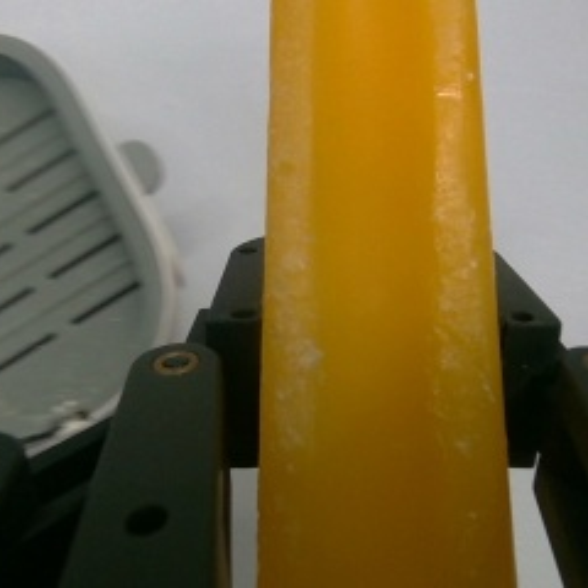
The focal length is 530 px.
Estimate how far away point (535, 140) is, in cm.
24.2
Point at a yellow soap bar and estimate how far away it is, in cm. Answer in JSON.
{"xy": [385, 498], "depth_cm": 6.8}
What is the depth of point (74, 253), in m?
0.161
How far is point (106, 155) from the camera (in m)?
0.158
